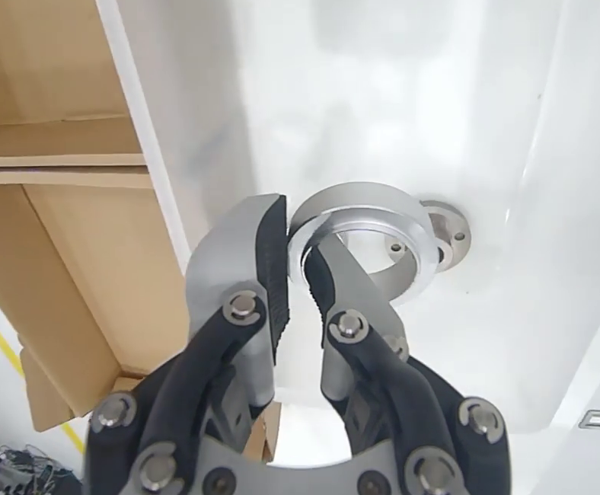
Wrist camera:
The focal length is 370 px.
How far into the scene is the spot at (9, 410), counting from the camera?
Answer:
The spot at (9, 410) sits about 2.453m away.
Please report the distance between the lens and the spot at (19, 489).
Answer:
Estimated at 3.204m.
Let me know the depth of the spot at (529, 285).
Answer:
The spot at (529, 285) sits about 0.261m away.
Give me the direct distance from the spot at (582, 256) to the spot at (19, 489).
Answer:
~4.633m
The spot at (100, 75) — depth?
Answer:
It's about 0.233m away.
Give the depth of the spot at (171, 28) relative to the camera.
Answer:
Estimated at 0.149m.
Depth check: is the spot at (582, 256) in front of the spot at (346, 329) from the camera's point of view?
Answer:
no
